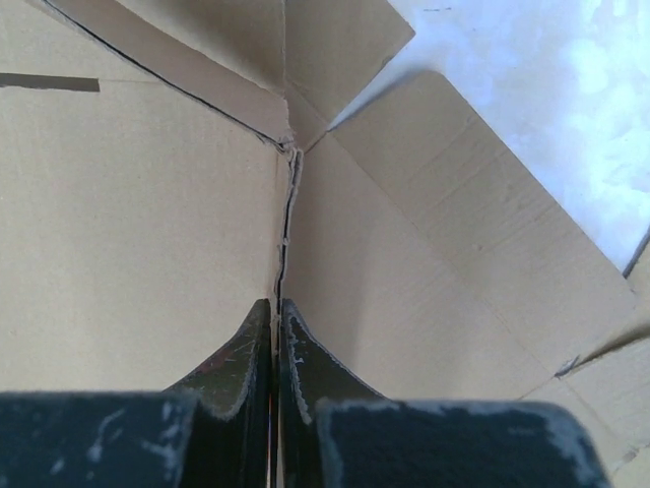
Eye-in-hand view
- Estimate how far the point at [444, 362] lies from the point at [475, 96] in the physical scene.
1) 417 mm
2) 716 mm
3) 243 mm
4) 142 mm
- 4)
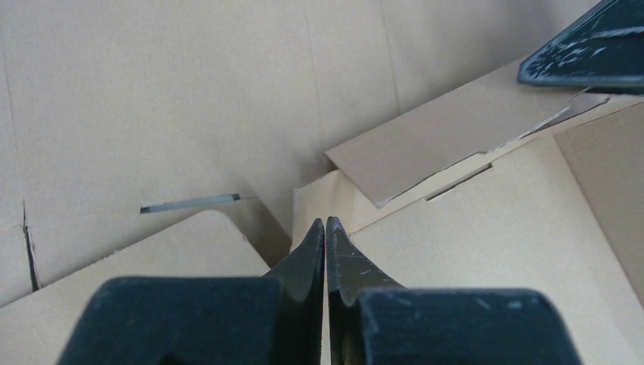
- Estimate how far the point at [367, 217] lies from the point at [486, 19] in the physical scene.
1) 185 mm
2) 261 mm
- 1)
